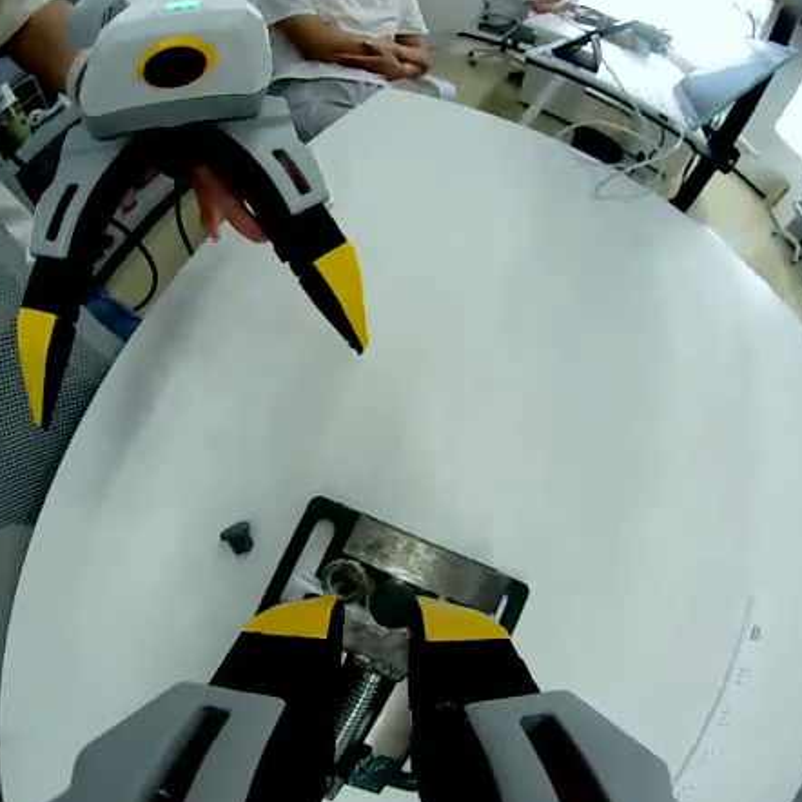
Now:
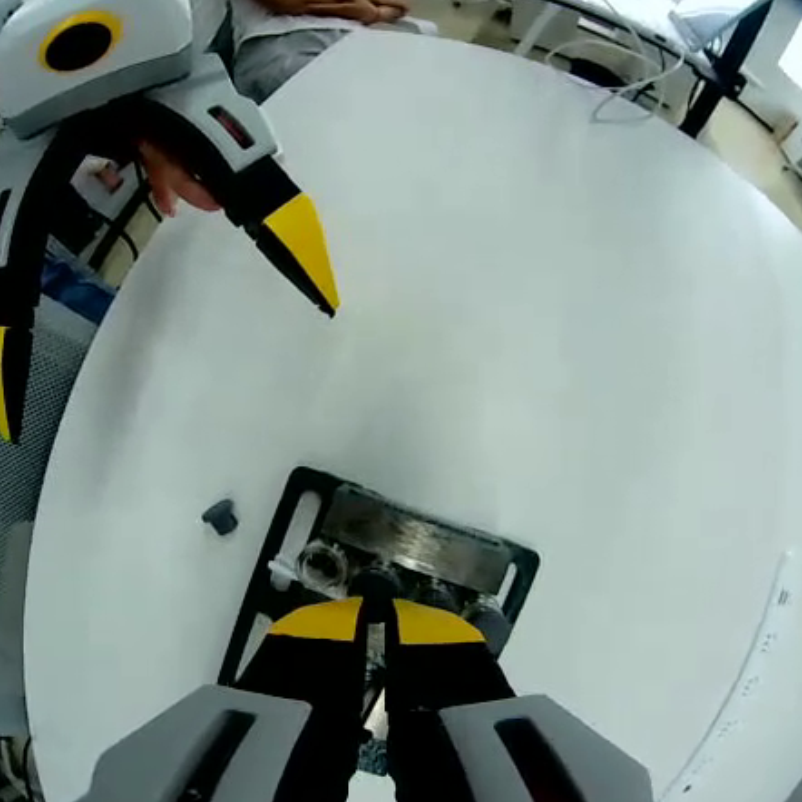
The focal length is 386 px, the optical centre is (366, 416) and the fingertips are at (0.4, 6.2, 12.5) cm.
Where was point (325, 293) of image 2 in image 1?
[359, 333]
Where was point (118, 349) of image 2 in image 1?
[142, 365]
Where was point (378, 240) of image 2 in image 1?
[398, 288]
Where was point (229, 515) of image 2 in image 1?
[247, 536]
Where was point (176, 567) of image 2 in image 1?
[184, 580]
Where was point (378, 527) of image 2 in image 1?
[393, 550]
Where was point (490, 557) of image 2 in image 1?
[491, 581]
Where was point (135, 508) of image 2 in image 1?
[147, 520]
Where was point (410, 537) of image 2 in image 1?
[422, 560]
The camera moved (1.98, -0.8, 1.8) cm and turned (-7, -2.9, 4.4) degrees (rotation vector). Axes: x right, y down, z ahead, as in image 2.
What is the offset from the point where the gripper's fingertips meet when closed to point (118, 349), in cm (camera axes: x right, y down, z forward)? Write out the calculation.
Match in image 1: (142, 365)
Lens distortion: too large to triangulate
Estimated depth: about 22.4 cm
Right of the camera: about -17.2 cm
Down from the camera: about -4.7 cm
Offset = (right, down, depth) - fingertips = (-17.2, -4.7, 22.4) - (0.4, 6.2, 12.5) = (-17.6, -10.9, 9.9) cm
Between the fingers? no
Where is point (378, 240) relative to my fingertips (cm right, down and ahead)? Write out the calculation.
Match in image 1: (398, 288)
Lens distortion: small
Corrected for the turn = (398, 288) rotated by (7, 2.9, -4.4) degrees = (408, 229)
Disparity in x = 408 - 378 = 30 px
Pixels from centre = 408 - 366 = 42 px
Depth = (focal length * move right - pixels from centre * move ahead) / disparity = (386 * 1.98 - 42 * 1.8) / 30 = (764.28 - 75.6) / 30 = 688.68 / 30 = 23.0 cm
Right of the camera: about 0.7 cm
Down from the camera: about -11.3 cm
Offset = (right, down, depth) - fingertips = (0.7, -11.3, 23.0) - (0.4, 6.2, 12.5) = (0.3, -17.5, 10.5) cm
Between the fingers? no
